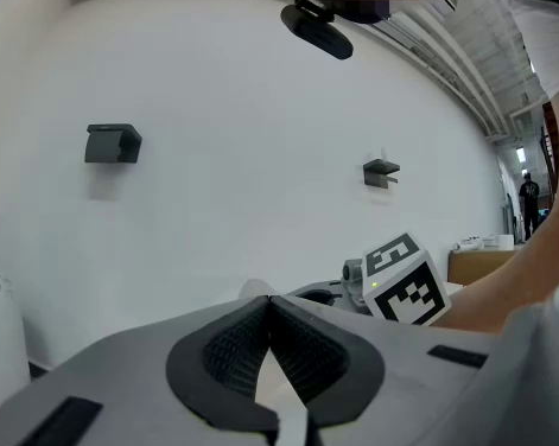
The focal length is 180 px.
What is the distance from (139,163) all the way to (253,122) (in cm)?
50.0

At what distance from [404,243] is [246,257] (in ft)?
1.861

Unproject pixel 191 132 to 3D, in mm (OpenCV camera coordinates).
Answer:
(-352, -365, 618)

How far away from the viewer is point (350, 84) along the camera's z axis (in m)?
0.940

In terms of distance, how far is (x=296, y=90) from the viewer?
793 mm

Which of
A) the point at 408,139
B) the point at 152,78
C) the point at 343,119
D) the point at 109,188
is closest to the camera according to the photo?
the point at 109,188

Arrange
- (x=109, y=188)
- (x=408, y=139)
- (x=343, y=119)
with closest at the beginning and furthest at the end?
(x=109, y=188) → (x=343, y=119) → (x=408, y=139)

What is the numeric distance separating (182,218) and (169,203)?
7.6cm

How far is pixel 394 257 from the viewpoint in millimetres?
156

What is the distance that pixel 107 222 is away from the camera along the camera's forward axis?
49.9 centimetres

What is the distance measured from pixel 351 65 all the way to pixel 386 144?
649 millimetres

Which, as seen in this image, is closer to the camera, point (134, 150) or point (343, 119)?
point (134, 150)

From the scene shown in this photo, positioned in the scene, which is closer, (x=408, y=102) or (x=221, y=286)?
(x=221, y=286)

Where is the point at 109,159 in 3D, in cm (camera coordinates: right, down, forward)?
(-56.2, -20.5, 42.6)

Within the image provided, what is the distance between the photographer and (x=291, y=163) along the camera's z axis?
2.455ft

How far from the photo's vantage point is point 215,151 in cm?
64.6

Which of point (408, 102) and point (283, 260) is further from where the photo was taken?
point (408, 102)

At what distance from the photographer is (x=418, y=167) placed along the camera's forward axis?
1090 mm

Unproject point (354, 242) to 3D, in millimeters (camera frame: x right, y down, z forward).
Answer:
(359, 96, 832)

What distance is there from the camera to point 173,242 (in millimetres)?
581

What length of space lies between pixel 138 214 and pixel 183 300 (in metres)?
0.360

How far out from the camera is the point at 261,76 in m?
0.735

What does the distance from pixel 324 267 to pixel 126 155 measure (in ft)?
3.060
